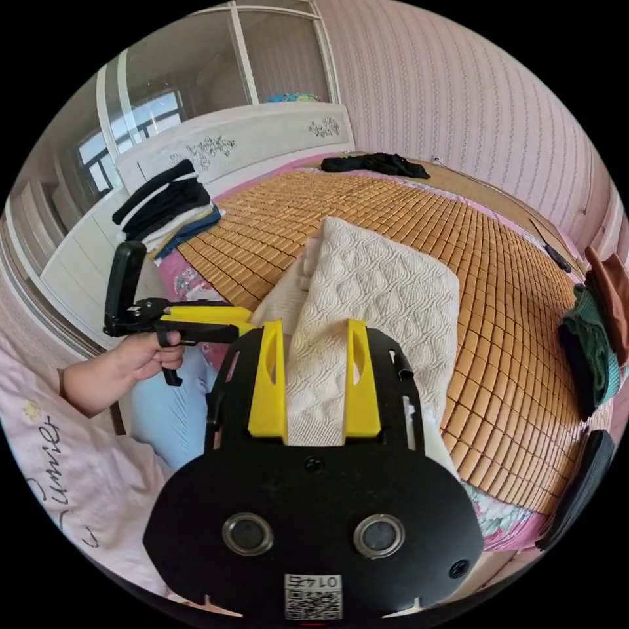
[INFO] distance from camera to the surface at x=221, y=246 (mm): 496
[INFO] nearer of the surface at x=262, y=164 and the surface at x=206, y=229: surface at x=206, y=229
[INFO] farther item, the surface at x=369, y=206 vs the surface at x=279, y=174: surface at x=279, y=174
